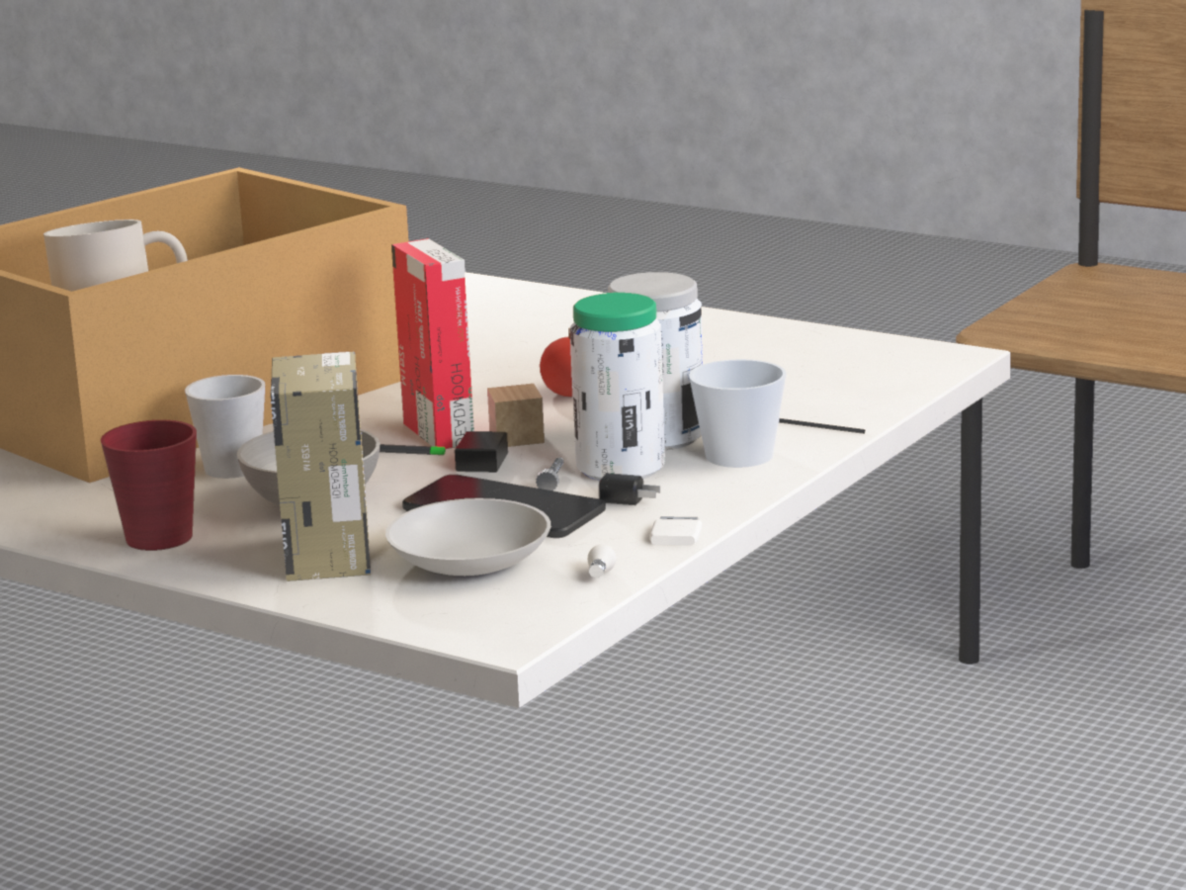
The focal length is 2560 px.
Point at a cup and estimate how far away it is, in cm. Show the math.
Position in the image: (153, 481)
Opposite edges: (148, 420), (148, 550)
Span in pixels = 550 - 420 = 130 px
True span ≈ 11.0 cm
Depth = focal length * true span / span in pixels = 2560 * 11.0 / 130 = 216.6 cm
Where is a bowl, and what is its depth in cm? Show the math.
Position in the image: (468, 535)
Opposite edges: (386, 536), (546, 536)
Span in pixels = 546 - 386 = 160 px
True span ≈ 12.6 cm
Depth = focal length * true span / span in pixels = 2560 * 12.6 / 160 = 201.6 cm
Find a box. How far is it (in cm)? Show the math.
Position in the image: (319, 466)
Opposite edges: (311, 355), (328, 578)
Span in pixels = sqrt((328 - 311)^2 + (578 - 355)^2) = 224 px
True span ≈ 17.7 cm
Depth = focal length * true span / span in pixels = 2560 * 17.7 / 224 = 202.3 cm
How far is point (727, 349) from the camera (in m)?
2.522
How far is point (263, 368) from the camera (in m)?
2.344
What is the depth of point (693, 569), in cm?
202.0
